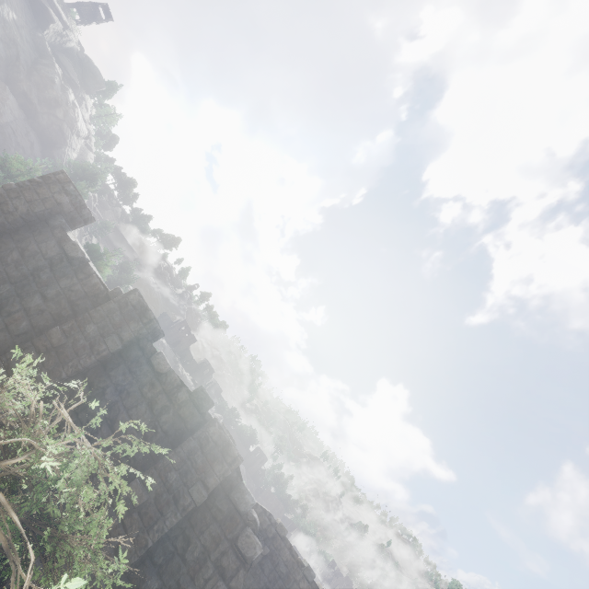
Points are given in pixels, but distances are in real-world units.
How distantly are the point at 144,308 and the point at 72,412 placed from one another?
117 inches

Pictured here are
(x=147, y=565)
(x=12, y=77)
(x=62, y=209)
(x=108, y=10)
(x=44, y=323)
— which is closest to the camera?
(x=147, y=565)

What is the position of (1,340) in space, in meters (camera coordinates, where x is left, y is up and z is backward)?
(7.45, -1.16, -7.48)

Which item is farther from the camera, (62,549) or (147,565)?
(147,565)

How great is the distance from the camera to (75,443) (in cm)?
698

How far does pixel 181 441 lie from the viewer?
7.51 meters

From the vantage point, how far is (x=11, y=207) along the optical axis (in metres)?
8.59

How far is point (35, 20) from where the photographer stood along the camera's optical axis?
4859 cm

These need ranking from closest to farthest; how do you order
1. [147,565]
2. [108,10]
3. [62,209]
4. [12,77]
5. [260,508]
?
1. [147,565]
2. [62,209]
3. [260,508]
4. [12,77]
5. [108,10]

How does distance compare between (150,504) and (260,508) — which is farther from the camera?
(260,508)

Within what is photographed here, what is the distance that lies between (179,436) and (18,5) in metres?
71.5

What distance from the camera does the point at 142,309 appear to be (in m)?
8.23

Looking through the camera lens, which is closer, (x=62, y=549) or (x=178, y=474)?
(x=62, y=549)

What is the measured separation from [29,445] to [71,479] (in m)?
0.41

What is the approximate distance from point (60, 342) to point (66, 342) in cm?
13

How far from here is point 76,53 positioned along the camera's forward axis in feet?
201

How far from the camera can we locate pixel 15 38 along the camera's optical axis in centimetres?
4331

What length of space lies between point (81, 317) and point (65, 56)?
265 ft

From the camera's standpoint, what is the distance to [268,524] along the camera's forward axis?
15.0 metres

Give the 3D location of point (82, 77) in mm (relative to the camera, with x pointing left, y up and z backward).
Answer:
(45492, 46479, -63156)

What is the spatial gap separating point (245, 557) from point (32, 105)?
6405 centimetres

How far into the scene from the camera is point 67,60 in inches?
2259

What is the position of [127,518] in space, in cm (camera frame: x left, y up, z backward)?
(360, -483, -635)
